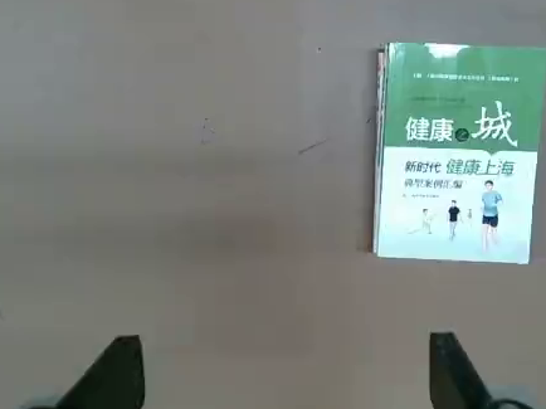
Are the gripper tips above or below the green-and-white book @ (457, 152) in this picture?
below
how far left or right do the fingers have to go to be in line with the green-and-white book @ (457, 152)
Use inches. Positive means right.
6.4
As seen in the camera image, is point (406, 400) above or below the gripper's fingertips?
below
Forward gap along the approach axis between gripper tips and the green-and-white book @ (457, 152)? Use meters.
0.390
